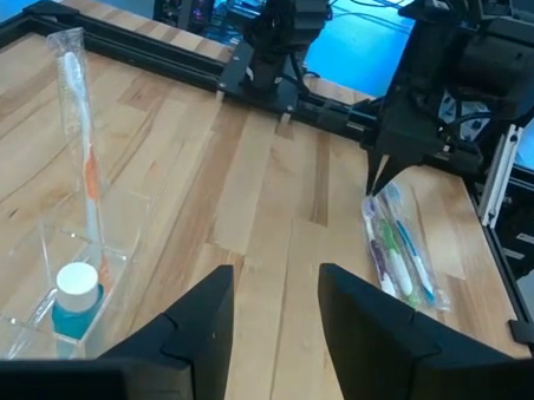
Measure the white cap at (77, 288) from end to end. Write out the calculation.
Actual span ~ 2.9 cm
Endpoints: (77, 262), (77, 312)
Span in pixels = 312 - 262 = 50 px
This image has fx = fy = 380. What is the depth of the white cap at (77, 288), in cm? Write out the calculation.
Depth = focal length * actual span / span in pixels = 380 * 2.9 / 50 = 22.0 cm
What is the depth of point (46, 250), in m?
0.34
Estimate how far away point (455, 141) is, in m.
0.42
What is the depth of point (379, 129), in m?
0.43
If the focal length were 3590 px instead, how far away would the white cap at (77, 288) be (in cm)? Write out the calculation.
Depth = focal length * actual span / span in pixels = 3590 * 2.9 / 50 = 208.2 cm
